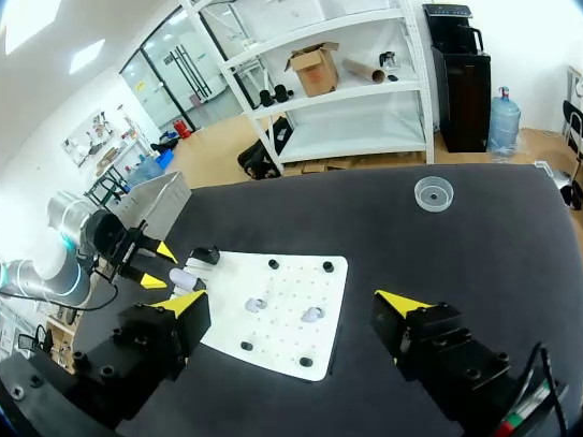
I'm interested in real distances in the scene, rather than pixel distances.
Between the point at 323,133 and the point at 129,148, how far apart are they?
11.859ft

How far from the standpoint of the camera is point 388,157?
58.08 inches

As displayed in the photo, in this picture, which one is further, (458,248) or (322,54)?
(322,54)

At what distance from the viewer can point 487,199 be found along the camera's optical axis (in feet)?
0.795

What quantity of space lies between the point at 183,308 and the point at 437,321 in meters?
0.098

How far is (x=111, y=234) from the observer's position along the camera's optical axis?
0.291m

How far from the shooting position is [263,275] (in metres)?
0.318

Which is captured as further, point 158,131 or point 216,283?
point 158,131

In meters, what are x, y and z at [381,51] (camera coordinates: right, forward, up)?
(0.623, 1.179, 1.178)

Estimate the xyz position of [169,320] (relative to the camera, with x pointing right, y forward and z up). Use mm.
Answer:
(-45, 68, -37)

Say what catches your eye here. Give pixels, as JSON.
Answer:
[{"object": "small clear dish", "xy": [433, 191]}]

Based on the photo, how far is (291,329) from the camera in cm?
25.0

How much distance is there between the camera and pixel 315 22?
1127mm

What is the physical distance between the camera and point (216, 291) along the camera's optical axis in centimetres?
33.2

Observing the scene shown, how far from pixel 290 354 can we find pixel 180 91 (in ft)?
14.473

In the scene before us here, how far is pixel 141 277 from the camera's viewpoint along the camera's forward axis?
0.298 metres

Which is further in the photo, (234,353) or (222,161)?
(222,161)

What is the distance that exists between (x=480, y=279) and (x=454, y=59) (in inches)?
51.00
